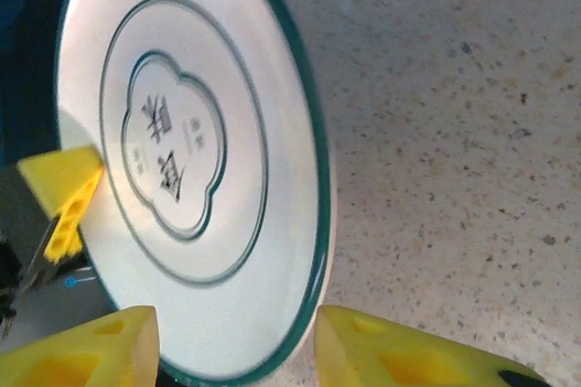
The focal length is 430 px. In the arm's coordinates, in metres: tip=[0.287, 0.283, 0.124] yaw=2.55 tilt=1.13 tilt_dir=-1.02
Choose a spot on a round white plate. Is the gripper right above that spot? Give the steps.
Round white plate: at (185, 75)
Spot straight below the gripper: (539, 253)
Gap right in the picture ≈ -0.072 m
Gap up in the picture ≈ 0.064 m
Picture right, in the arm's axes = (cos(yaw), sin(yaw)) = (cos(2.55), sin(2.55)) = (-0.830, 0.558)
Picture up, in the arm's axes = (-sin(yaw), cos(yaw)) = (-0.558, -0.830)
Move = gap right × picture right + gap up × picture up = -0.072 × (-0.830, 0.558) + 0.064 × (-0.558, -0.830) = (0.024, -0.093) m
Target = tip + move = (0.287, 0.283) + (0.024, -0.093) = (0.311, 0.190) m
Length of the move = √(0.024² + (-0.093)²) = 0.096 m
Lined up (within 0.02 m)? 0.096 ≥ 0.02, so no
